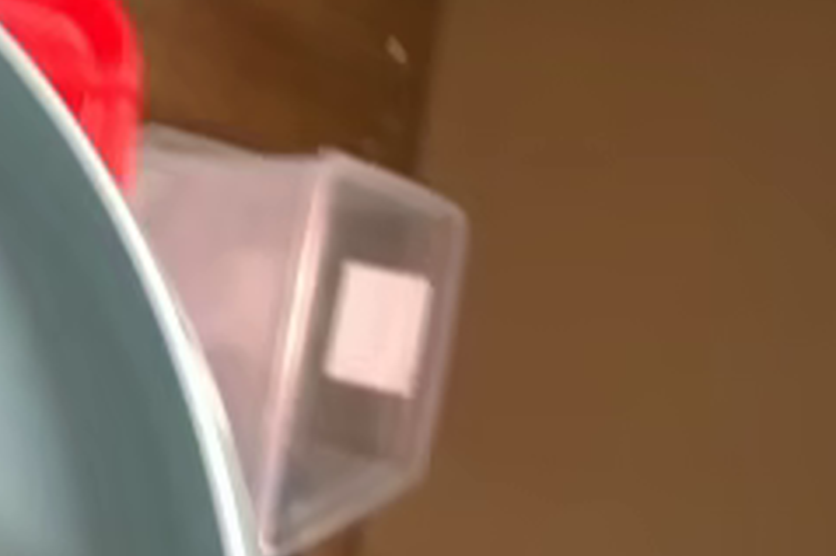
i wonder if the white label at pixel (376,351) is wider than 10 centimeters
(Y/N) N
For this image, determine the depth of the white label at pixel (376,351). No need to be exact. Roughly 76 centimeters from the viewpoint.
